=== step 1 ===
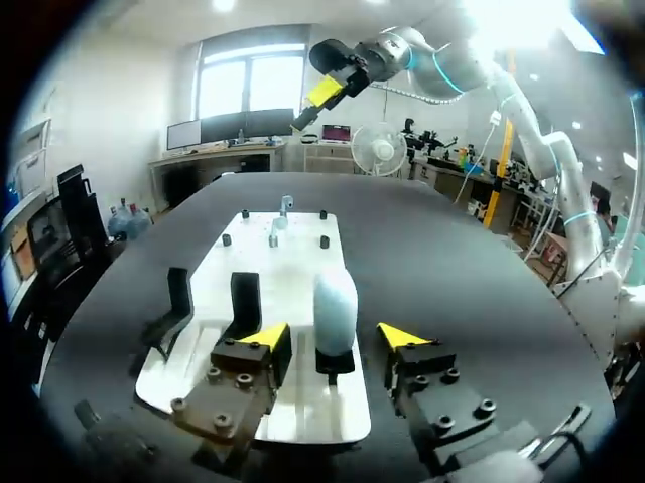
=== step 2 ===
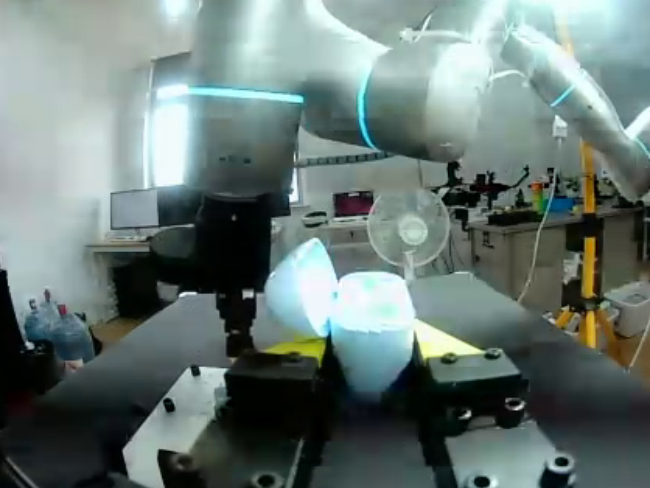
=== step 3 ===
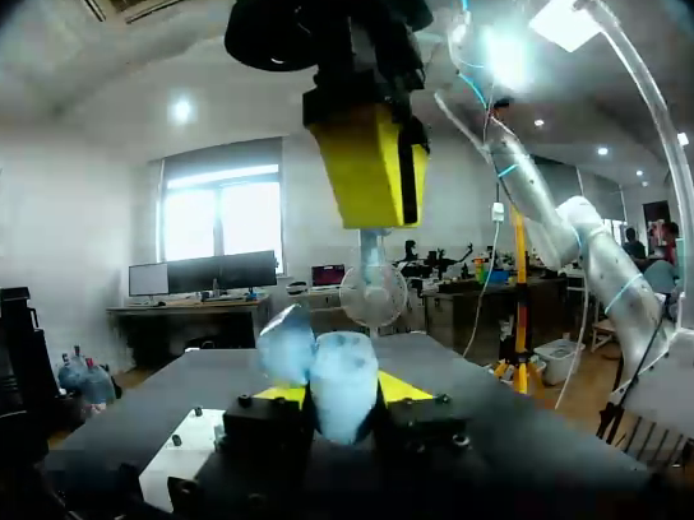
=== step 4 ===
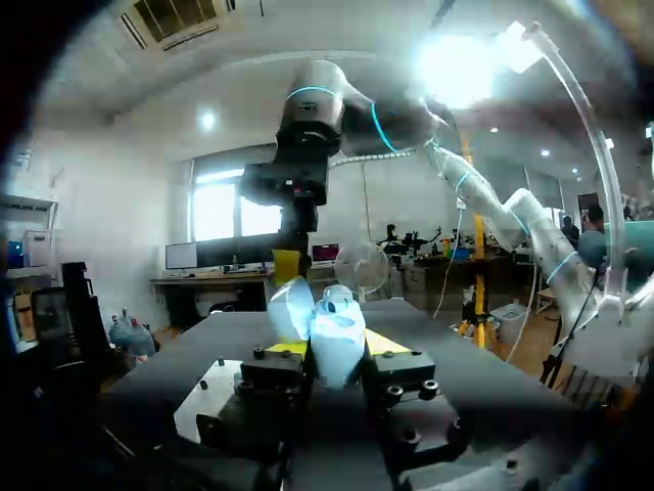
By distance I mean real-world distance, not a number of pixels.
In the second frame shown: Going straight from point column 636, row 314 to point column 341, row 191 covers 2.34 meters.
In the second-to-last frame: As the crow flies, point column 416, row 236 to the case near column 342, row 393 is 2.85 meters.
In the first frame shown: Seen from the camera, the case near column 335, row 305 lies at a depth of 0.10 meters.
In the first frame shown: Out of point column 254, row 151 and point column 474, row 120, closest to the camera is point column 254, row 151.
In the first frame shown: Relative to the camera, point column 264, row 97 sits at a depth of 2.13 meters.
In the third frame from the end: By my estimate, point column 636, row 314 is 1.03 meters from the camera.
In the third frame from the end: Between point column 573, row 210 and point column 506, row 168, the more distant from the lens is point column 506, row 168.
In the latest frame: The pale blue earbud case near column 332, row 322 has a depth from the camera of 0.10 meters.
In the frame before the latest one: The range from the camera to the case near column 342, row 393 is 0.09 meters.
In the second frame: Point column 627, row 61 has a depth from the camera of 1.96 meters.
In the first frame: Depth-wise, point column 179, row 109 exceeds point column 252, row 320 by 1.76 meters.
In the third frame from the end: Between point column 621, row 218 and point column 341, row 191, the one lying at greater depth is point column 341, row 191.
